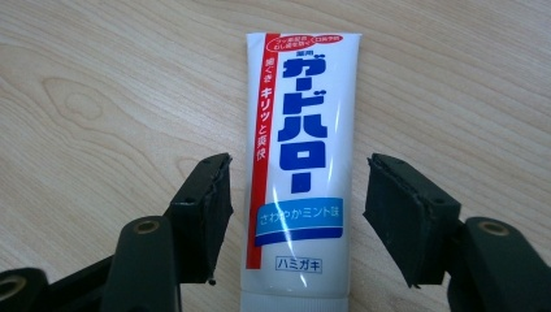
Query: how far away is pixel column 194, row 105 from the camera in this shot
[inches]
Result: Depth: 6.0 in.
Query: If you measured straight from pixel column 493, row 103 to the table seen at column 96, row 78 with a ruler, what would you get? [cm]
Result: I'd say 21.5 cm.
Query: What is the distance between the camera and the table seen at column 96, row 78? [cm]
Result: The table seen at column 96, row 78 sits about 16.1 cm away.
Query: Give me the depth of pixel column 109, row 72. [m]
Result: It's about 0.162 m away.
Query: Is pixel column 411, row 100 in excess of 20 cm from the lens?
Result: no
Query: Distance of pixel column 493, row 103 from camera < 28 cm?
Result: yes
